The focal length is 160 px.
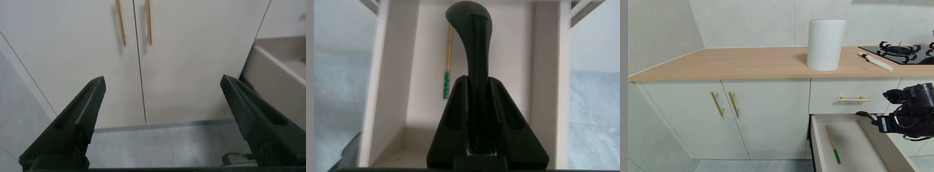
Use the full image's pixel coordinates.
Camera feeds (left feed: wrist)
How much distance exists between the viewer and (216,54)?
1.864 ft

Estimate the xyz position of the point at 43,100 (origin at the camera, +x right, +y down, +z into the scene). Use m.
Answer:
(-0.438, 0.048, 0.619)

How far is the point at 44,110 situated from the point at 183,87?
60.2 centimetres

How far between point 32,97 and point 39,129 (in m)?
0.13

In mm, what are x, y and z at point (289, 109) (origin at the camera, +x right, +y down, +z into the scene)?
(404, 63, 448)

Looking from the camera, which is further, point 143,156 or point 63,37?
point 143,156

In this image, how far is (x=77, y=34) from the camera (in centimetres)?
46.8

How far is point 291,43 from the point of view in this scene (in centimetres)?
60.3

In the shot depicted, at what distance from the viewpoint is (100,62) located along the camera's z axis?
1.770 feet

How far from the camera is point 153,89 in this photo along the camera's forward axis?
65.5 cm

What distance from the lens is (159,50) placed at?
535mm

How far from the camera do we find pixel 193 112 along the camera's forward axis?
78.6cm

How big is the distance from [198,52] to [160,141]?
0.55 meters

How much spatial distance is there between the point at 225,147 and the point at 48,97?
34.91 inches

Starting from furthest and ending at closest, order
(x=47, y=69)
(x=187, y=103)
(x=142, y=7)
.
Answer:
(x=187, y=103), (x=47, y=69), (x=142, y=7)

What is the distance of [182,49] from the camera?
54.0 cm

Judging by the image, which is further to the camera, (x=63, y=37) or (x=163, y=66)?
(x=163, y=66)

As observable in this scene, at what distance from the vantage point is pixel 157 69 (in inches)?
23.17

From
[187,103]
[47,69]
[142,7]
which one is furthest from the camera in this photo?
[187,103]

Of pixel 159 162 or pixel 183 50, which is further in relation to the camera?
pixel 159 162

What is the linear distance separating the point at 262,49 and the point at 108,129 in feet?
2.76

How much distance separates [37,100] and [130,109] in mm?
377

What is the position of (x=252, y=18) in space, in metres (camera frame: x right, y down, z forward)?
(0.322, -0.223, 0.491)
